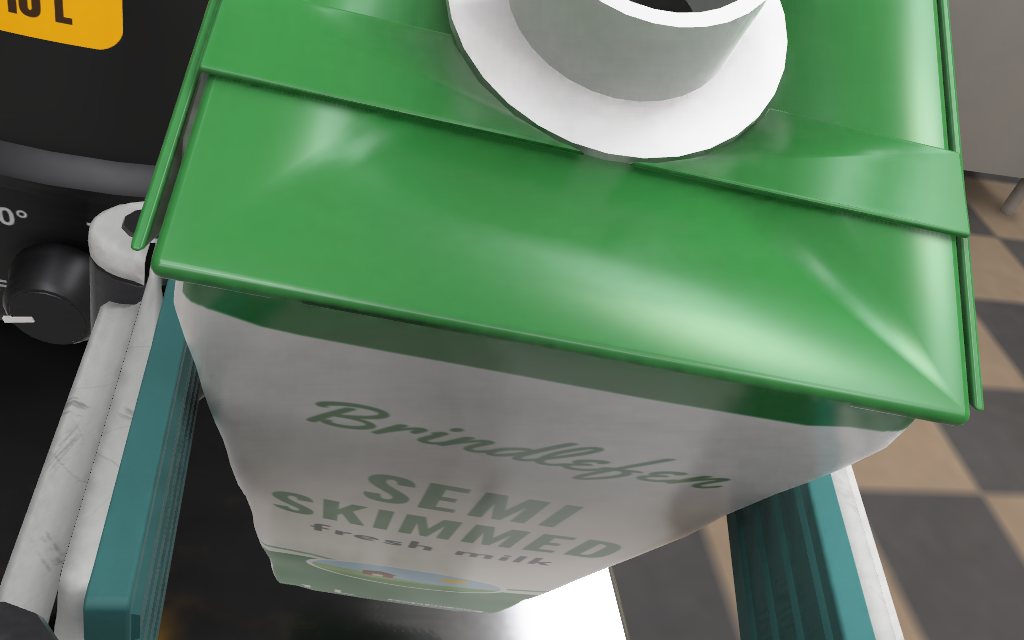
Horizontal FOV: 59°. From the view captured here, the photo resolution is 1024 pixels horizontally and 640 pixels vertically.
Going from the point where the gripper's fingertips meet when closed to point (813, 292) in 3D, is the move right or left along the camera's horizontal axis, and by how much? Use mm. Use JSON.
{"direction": "right", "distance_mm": 30}

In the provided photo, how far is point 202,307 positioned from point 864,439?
0.06m

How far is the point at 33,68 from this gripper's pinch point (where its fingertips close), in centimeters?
16.5

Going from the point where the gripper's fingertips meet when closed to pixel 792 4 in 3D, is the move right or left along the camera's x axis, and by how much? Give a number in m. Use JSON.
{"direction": "right", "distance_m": 0.031}

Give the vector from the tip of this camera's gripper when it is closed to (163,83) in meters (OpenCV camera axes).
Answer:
(-0.096, -0.051, 0.092)

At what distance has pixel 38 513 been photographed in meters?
0.09

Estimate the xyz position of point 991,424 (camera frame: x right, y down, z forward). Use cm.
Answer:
(98.8, 21.5, 187.9)

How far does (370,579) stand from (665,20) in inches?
6.90

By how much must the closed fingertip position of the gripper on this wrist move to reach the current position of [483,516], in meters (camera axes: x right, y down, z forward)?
(0.001, 0.044, -0.044)

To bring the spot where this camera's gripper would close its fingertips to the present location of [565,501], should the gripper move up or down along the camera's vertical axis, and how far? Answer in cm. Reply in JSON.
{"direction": "down", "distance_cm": 3.9}

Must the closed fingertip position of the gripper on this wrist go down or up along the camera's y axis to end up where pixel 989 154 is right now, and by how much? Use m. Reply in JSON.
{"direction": "up", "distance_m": 0.424}

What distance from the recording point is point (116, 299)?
0.387ft

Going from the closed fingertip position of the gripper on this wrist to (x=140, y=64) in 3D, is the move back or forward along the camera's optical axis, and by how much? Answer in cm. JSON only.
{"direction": "forward", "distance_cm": 8.8}

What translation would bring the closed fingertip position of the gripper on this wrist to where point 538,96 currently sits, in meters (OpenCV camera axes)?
(0.007, -0.001, -0.096)

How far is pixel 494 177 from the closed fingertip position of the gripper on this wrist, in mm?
99

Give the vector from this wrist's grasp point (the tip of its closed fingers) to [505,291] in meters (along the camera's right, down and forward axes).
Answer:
(0.004, 0.015, -0.102)

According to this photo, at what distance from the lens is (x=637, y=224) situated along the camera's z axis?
74 millimetres

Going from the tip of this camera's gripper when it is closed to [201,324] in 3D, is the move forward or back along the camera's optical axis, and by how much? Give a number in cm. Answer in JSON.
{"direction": "back", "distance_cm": 9.8}

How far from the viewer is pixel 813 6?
87 mm
